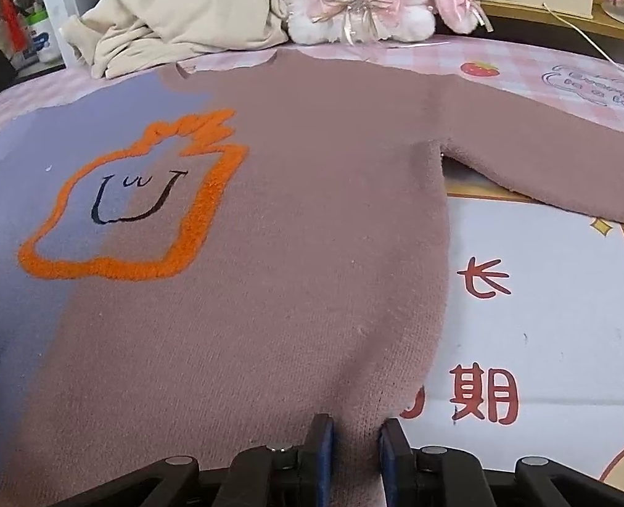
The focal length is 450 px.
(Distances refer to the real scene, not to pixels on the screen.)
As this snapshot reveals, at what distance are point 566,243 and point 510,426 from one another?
0.116 metres

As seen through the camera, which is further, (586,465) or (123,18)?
(123,18)

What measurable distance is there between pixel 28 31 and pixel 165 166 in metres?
0.608

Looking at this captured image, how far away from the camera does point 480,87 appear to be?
338 millimetres

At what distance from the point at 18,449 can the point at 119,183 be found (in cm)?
19.7

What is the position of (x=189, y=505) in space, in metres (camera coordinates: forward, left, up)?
(0.074, 0.024, -0.046)

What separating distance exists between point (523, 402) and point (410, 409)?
0.154 ft

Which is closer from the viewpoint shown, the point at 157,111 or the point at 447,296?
the point at 447,296

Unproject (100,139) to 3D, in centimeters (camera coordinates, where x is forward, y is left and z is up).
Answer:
(35.6, 18.0, 10.1)

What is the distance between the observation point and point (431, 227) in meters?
0.221

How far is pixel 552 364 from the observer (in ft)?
0.559

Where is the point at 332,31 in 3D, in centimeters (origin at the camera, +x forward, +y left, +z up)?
(44.9, -1.7, 23.7)

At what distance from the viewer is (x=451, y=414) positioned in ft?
0.530

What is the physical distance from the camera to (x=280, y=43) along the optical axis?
0.482m

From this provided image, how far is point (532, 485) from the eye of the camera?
6.8 centimetres

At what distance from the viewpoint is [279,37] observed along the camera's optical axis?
472 mm

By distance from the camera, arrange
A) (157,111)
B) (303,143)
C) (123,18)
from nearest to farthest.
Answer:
(303,143) < (157,111) < (123,18)

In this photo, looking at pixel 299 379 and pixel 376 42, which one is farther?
pixel 376 42

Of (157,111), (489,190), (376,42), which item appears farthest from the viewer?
(376,42)

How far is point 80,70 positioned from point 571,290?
661 mm

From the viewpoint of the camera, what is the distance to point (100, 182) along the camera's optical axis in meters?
0.305

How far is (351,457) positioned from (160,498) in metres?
0.076

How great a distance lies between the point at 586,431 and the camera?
5.77 inches
